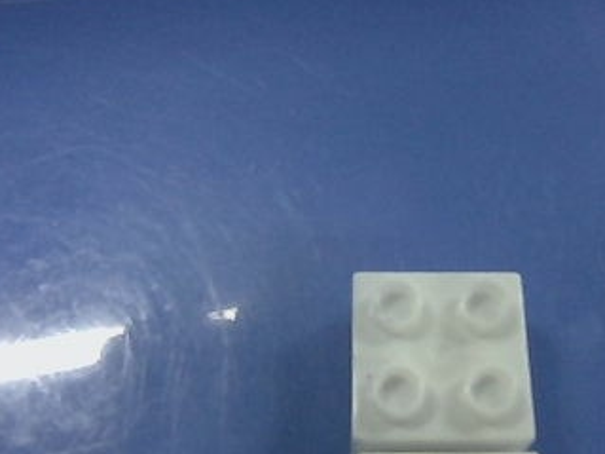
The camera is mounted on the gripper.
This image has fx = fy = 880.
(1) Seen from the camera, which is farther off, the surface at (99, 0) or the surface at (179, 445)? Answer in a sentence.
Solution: Looking at the surface at (99, 0) and the surface at (179, 445), the one further back is the surface at (99, 0).
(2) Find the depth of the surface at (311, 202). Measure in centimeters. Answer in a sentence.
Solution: As far as I can tell, the surface at (311, 202) is 19.7 cm from the camera.
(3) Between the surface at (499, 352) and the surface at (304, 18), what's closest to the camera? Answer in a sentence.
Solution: For the surface at (499, 352) versus the surface at (304, 18), closer to the camera is the surface at (499, 352).
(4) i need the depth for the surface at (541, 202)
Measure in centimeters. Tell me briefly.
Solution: The surface at (541, 202) sits 19.4 cm from the camera.
